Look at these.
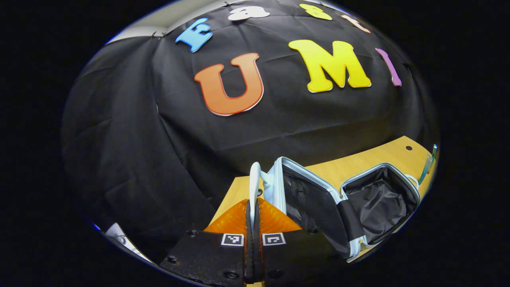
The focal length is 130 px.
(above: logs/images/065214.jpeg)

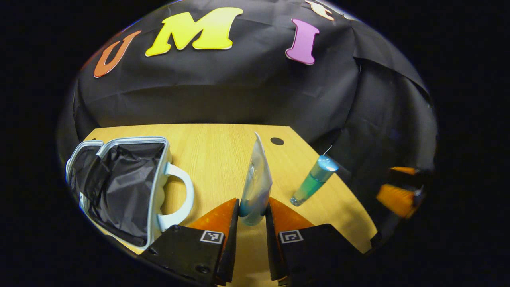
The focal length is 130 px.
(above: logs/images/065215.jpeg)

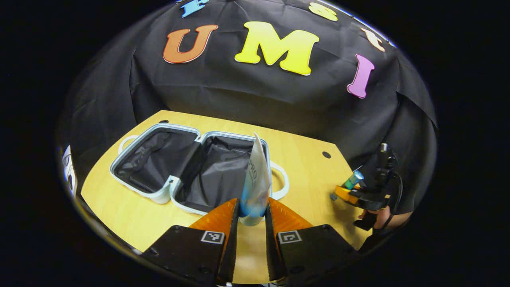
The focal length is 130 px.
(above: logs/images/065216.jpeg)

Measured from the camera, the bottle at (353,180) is 28.0 cm away.
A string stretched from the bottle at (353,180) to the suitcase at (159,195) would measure 50.5 cm.
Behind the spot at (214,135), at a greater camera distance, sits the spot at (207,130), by 12.7 cm.
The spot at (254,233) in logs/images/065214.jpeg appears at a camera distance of 7.1 cm.
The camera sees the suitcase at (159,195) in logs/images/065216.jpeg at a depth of 20.5 cm.
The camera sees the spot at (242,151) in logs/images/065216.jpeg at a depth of 45.4 cm.
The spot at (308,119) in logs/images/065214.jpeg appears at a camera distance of 47.2 cm.
